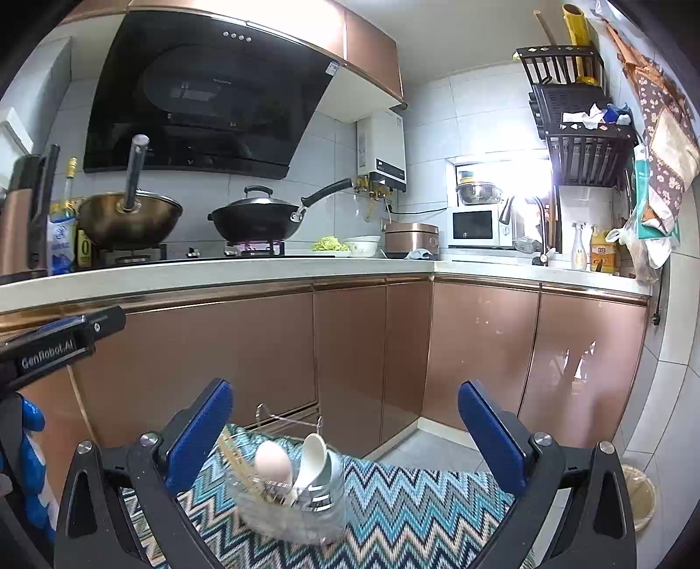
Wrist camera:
How far is the utensil holder seen at column 302, row 512 from me, looking through this camera? Use inches. Leave out the unit.

8.8

Which is closest to the camera between pixel column 174, row 311 and pixel column 332, row 307?

pixel column 174, row 311

How much distance lies between the brass wok seen at column 129, row 219 and the zigzag cloth seen at column 416, row 504, point to point? Use inches. Leave out the unit.

31.3

Taking the pale pink spoon seen at column 272, row 458 as the reference, how far behind it is the brass wok seen at column 129, row 219 in depth? Use inches. Leave out the unit.

8.7

Need depth of the zigzag cloth seen at column 416, row 504 from the camera. Use inches. Leave out the unit.

12.1

I need to know: is the black wok seen at column 258, row 217 over 50 in from the camera? Return a boolean.

false

Quick one: depth of the pale countertop seen at column 219, row 272? Use inches. Leave out the unit.

18.7

